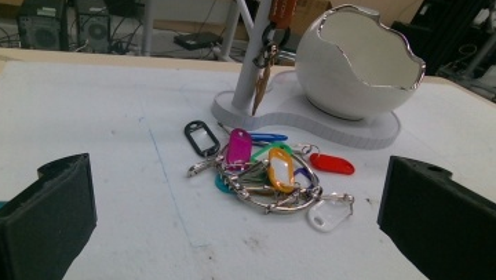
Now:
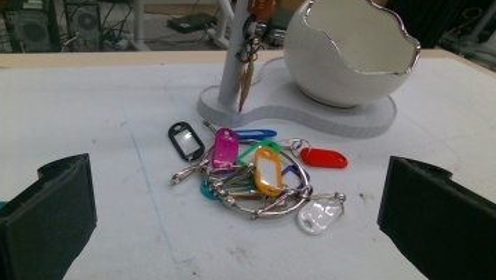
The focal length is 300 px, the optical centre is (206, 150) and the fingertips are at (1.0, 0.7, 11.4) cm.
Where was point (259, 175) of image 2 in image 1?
[272, 171]
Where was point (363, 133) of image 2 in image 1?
[368, 144]
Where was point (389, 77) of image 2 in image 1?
[395, 92]
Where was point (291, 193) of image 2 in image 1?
[303, 191]
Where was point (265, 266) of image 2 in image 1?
[277, 257]
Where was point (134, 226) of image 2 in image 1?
[152, 211]
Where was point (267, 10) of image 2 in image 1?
[287, 19]
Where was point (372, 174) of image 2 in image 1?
[378, 182]
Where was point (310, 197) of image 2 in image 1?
[320, 198]
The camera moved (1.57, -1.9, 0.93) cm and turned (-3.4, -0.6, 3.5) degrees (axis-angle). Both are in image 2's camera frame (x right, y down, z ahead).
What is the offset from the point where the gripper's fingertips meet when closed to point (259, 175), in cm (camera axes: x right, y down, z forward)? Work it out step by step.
In image 1: (272, 171)
Lens distortion: small
Corrected for the turn = (272, 171) rotated by (3.4, 0.6, -3.5) degrees = (276, 149)
Disparity in y = 149 - 175 = -26 px
Pixels from centre = 149 - 150 = -1 px
Depth = (focal length · move down - pixels from centre · move ahead) / disparity = (300 · (-1.9) - (-1) · 0.93) / (-26) = (-570 - (-0.93)) / (-26) = -569.07 / (-26) = 21.9 cm
Right of the camera = (x - centre x) · depth / focal length = (259 - 206) · 21.9 / 300 = 3.9 cm
Down from the camera = (y - centre y) · depth / focal length = (175 - 150) · 21.9 / 300 = 1.8 cm
Offset = (right, down, depth) - fingertips = (3.9, 1.8, 21.9) - (1.0, 0.7, 11.4) = (2.9, 1.1, 10.5) cm
If I closed now, would that point be between the fingertips? no
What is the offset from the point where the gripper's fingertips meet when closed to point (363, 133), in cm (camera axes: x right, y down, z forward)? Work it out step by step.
In image 1: (368, 144)
Lens distortion: small
Corrected for the turn = (368, 144) rotated by (3.4, 0.6, -3.5) degrees = (372, 116)
Disparity in y = 116 - 133 = -17 px
Pixels from centre = 116 - 150 = -34 px
Depth = (focal length · move down - pixels from centre · move ahead) / disparity = (300 · (-1.9) - (-34) · 0.93) / (-17) = (-570 - (-31.62)) / (-17) = -538.38 / (-17) = 31.7 cm
Right of the camera = (x - centre x) · depth / focal length = (363 - 206) · 31.7 / 300 = 16.6 cm
Down from the camera = (y - centre y) · depth / focal length = (133 - 150) · 31.7 / 300 = -1.8 cm
Offset = (right, down, depth) - fingertips = (16.6, -1.8, 31.7) - (1.0, 0.7, 11.4) = (15.6, -2.5, 20.3) cm
If I closed now, would that point be between the fingertips? no
